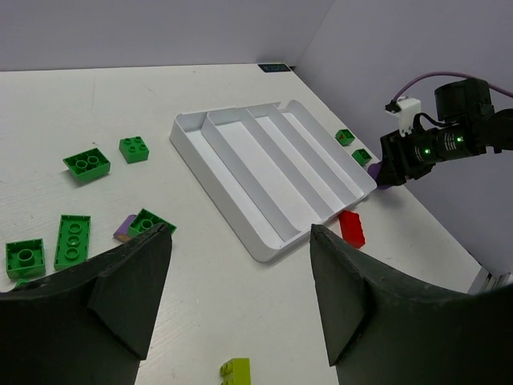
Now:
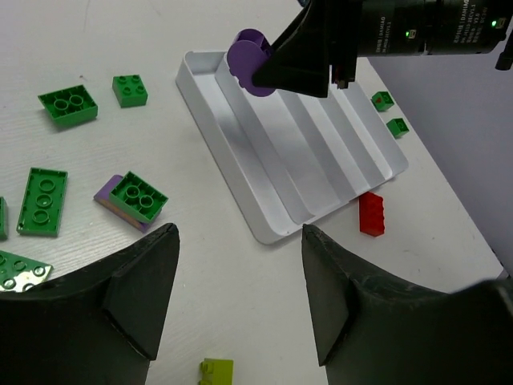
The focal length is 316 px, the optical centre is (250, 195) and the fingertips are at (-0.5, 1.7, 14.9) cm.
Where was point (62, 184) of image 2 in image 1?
[87, 226]
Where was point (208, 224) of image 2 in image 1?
[212, 249]
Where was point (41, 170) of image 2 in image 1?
[69, 216]
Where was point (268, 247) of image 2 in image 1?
[265, 264]
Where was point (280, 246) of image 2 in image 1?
[275, 263]
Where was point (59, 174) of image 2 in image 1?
[84, 218]
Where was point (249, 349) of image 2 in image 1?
[262, 353]
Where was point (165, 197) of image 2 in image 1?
[174, 226]
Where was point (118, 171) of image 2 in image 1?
[131, 212]
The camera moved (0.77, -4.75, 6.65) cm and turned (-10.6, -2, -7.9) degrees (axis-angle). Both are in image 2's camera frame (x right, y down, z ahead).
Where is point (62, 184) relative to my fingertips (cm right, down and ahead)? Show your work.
Same point in image 1: (87, 226)
Lens distortion: small
Corrected for the turn = (87, 226) rotated by (10.6, 2, 7.9) degrees = (101, 146)
Shift in x = 101 − 62 = 39 px
Pixels from centre = 101 − 250 = -149 px
Depth = (focal length × move right − pixels from centre × move ahead) / shift = (316 × 0.77 − (-149) × 6.65) / 39 = (243.32 − (-990.85)) / 39 = 1234.17 / 39 = 31.6 cm
Right of the camera ≈ -19.1 cm
Down from the camera ≈ -1.1 cm
From the fingertips = (right, down, depth) − fingertips = (-19.1, -1.1, 31.6) − (-0.5, 1.7, 14.9) = (-18.6, -2.8, 16.7) cm
Would closing now pinch that exact spot? no
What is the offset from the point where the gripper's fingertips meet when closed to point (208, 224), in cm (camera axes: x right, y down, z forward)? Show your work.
Same point in image 1: (212, 249)
Lens distortion: small
Corrected for the turn = (212, 249) rotated by (10.6, 2, 7.9) degrees = (221, 185)
Shift in y = 185 − 224 = -39 px
Pixels from centre = 185 − 195 = -10 px
Depth = (focal length × move down − pixels from centre × move ahead) / shift = (316 × (-4.75) − (-10) × 6.65) / (-39) = (-1501 − (-66.5)) / (-39) = -1434.5 / (-39) = 36.8 cm
Right of the camera = (x − centre x) × depth / focal length = (208 − 250) × 36.8 / 316 = -4.9 cm
Down from the camera = (y − centre y) × depth / focal length = (224 − 195) × 36.8 / 316 = 3.4 cm
From the fingertips = (right, down, depth) − fingertips = (-4.9, 3.4, 36.8) − (-0.5, 1.7, 14.9) = (-4.4, 1.7, 21.9) cm
Would closing now pinch that exact spot? no
